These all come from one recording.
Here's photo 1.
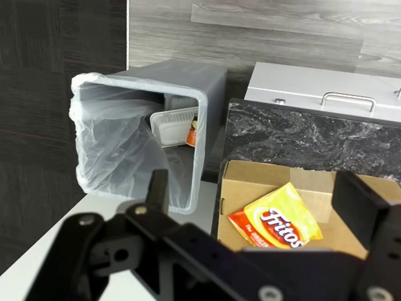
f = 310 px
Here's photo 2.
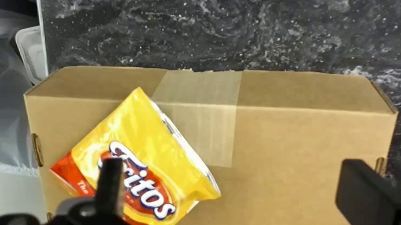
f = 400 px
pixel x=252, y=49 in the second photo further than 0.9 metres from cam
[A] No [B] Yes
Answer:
A
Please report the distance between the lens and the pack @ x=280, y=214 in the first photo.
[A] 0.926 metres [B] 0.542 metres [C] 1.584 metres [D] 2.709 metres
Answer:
B
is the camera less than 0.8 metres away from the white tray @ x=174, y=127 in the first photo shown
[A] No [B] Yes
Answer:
A
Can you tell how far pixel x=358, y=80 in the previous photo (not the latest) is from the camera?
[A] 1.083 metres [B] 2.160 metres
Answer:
A
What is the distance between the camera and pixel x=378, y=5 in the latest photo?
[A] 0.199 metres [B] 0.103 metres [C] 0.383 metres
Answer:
C
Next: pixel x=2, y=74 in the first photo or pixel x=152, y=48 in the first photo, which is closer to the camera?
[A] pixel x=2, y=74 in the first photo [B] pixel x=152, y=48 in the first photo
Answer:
B
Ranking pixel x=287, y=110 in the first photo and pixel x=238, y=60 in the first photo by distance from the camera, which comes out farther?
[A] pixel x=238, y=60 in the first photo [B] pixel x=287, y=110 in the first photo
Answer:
A
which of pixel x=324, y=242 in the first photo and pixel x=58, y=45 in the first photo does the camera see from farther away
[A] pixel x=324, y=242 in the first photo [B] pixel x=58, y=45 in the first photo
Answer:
B
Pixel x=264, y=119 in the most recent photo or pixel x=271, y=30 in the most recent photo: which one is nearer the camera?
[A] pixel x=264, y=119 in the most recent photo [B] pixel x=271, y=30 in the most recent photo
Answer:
A
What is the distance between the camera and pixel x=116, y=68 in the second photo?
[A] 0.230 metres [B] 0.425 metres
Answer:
B
